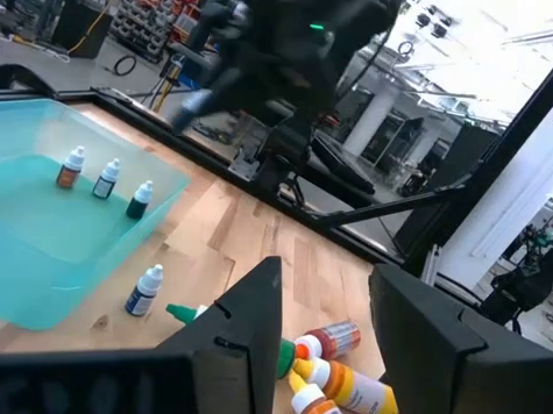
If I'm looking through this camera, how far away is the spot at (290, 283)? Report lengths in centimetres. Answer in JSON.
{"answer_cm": 49.6}
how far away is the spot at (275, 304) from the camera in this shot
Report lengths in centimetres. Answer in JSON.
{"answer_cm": 8.7}
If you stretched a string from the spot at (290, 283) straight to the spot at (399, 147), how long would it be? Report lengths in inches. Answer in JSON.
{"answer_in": 159.1}
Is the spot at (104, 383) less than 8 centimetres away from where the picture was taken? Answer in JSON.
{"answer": true}
